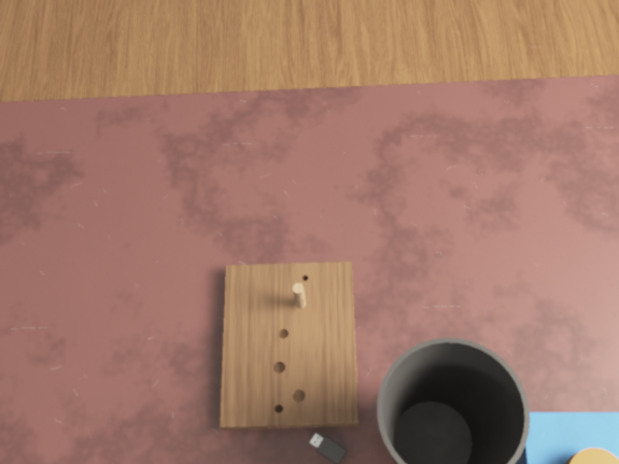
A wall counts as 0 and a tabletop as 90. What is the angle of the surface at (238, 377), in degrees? 90
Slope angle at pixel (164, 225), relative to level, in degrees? 0
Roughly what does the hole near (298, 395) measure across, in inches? 0.3
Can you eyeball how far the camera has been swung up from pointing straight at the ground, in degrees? 27
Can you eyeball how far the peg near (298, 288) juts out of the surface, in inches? 1.2
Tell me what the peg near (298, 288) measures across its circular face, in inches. 0.3
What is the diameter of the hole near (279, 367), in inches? 0.3
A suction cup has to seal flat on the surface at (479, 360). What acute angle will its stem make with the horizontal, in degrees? 7
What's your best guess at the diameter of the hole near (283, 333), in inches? 0.3
